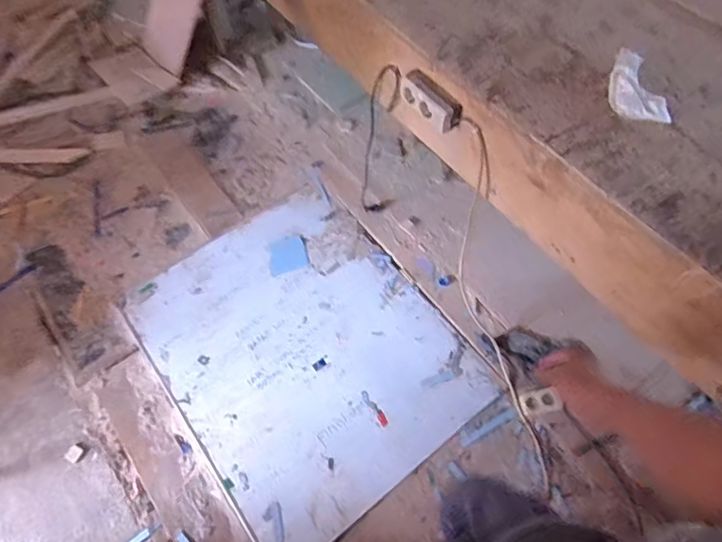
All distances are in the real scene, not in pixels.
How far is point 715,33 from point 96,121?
77.00 inches

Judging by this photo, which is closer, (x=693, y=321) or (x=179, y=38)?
(x=693, y=321)

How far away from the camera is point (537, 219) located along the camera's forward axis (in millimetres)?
936

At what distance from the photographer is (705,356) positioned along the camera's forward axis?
79.2 centimetres

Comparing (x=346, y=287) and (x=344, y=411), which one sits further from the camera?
(x=346, y=287)

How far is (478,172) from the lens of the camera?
3.310 ft

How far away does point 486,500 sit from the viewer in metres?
0.72

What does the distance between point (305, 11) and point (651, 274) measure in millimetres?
996

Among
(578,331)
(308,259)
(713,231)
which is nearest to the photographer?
(713,231)

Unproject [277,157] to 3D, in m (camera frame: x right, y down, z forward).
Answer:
(-0.312, -0.423, 1.810)

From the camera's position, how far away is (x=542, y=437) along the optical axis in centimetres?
132.9

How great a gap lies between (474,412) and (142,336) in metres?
1.01

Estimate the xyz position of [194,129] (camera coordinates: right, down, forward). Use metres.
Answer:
(-0.634, -0.539, 1.848)

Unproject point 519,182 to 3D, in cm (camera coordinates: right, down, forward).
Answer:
(29.8, -16.7, 92.1)

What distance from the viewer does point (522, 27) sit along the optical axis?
0.98 metres

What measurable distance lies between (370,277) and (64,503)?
105.9 centimetres

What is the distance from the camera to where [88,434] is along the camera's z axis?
136.6cm

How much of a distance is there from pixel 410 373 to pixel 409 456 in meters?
0.23

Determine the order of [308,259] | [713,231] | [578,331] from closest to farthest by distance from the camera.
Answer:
[713,231], [578,331], [308,259]

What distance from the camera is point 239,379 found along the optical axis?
143.5cm

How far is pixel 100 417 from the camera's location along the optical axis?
1387 mm

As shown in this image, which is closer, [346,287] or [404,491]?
[404,491]

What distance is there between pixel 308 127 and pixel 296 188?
0.29 meters
